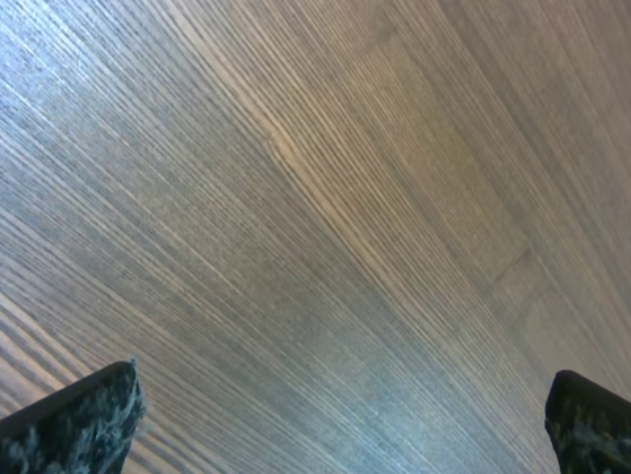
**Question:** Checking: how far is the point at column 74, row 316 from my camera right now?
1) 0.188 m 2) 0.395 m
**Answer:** 1

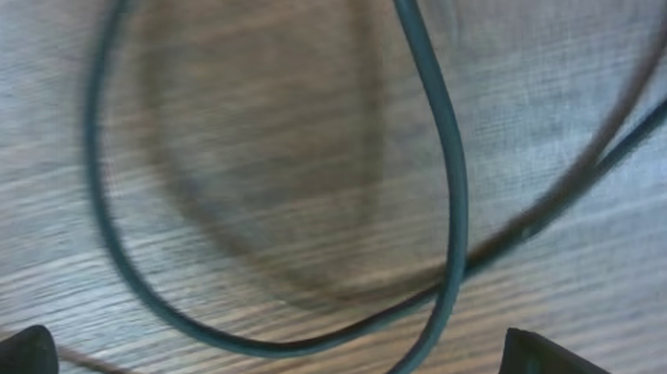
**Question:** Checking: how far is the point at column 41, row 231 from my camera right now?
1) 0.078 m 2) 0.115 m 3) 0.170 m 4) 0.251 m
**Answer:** 2

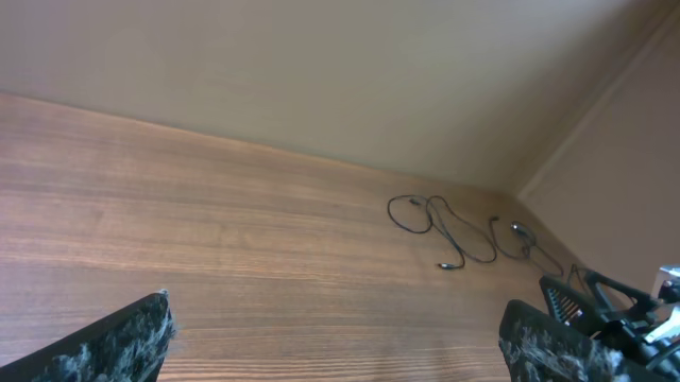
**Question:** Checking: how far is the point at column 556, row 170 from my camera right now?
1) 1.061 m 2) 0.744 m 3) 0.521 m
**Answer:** 1

